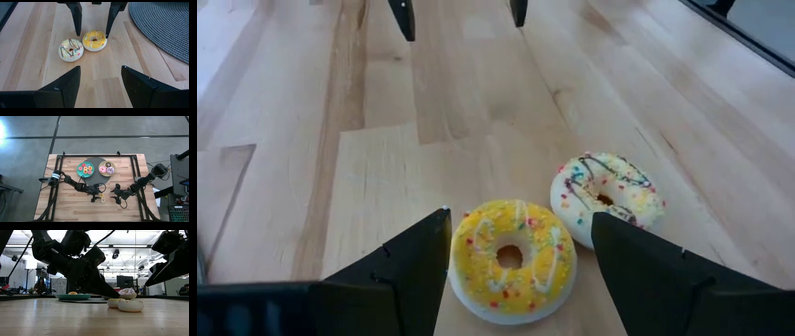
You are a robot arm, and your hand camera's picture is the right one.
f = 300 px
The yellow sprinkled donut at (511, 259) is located 1.8 centimetres from the end effector's fingertips.
